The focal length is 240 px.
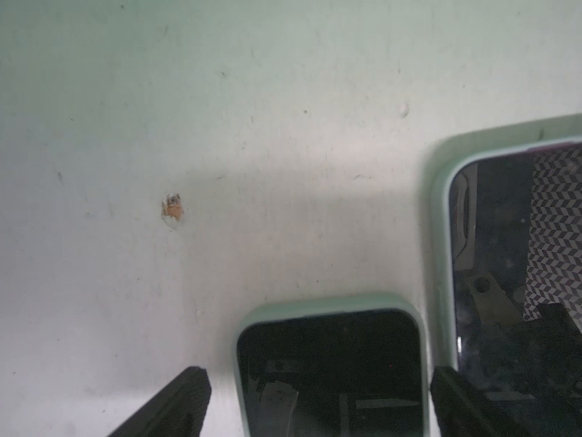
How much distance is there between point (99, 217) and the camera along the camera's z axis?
10.1 cm

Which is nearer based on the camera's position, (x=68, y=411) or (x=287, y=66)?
(x=287, y=66)

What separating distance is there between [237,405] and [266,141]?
0.108m

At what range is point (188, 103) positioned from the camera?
95 millimetres

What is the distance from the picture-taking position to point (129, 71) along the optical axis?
9.5 cm

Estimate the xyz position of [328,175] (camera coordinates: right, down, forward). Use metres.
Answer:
(0.015, -0.015, 0.094)

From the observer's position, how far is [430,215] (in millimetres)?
94

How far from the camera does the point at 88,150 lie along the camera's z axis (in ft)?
0.324

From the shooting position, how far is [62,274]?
105 millimetres

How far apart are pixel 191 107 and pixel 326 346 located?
101 millimetres

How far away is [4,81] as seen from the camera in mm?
97

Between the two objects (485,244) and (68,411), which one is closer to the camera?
(485,244)

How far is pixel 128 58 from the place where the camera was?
9.4 centimetres

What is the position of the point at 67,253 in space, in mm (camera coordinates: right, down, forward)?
(-94, 14, 104)

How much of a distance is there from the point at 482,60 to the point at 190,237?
0.125m

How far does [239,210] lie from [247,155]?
20mm

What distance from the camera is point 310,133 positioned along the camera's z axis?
0.093 m

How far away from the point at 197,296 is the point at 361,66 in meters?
0.105

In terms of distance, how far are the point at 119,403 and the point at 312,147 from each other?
0.137m

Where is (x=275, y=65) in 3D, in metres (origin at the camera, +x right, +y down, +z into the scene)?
(-0.006, -0.052, 0.091)
